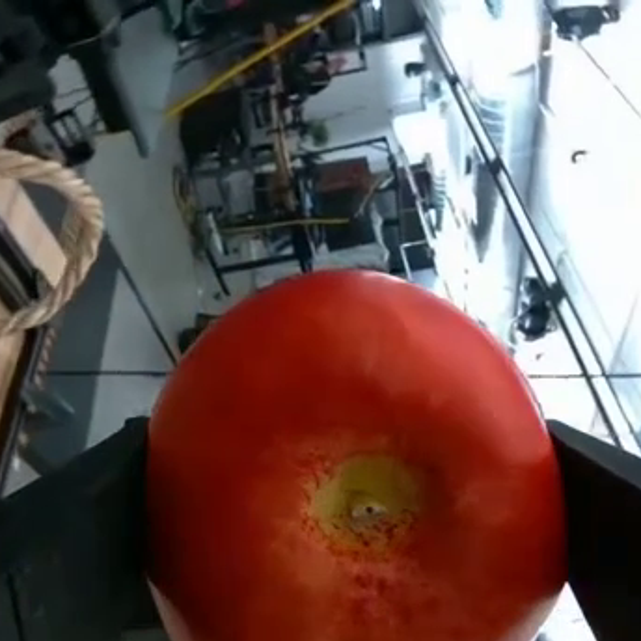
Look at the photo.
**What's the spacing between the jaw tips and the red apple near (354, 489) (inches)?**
0.9

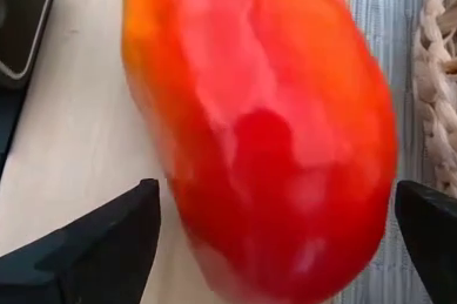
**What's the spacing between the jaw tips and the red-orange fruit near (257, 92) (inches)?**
1.6

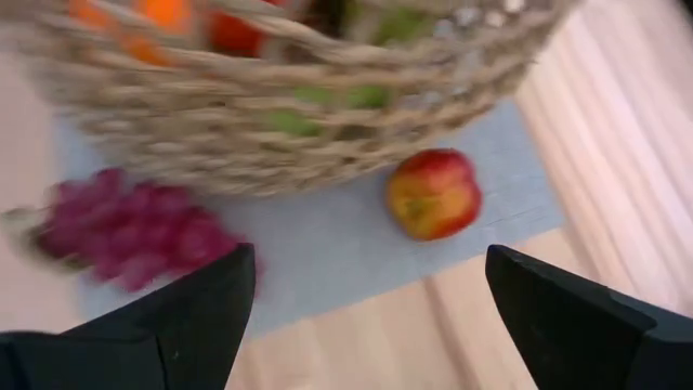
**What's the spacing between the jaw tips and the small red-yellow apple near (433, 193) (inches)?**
5.0

